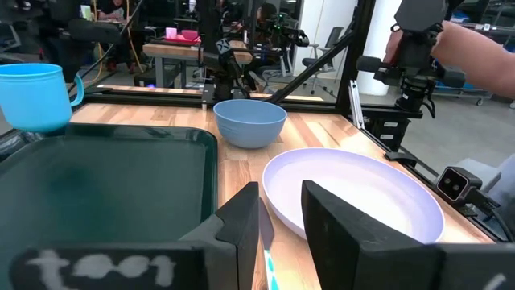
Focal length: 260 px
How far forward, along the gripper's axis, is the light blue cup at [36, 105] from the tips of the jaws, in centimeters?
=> Roughly 27.5 cm.
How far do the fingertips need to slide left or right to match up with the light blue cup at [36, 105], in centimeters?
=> Roughly 33.5 cm to the left.
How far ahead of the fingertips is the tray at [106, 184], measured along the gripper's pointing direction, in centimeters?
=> Still 24.1 cm.
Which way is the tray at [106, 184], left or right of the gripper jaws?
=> My answer: left.
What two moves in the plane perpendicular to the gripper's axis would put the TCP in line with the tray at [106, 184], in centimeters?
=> You'd move 23.5 cm to the left and 12.6 cm down.
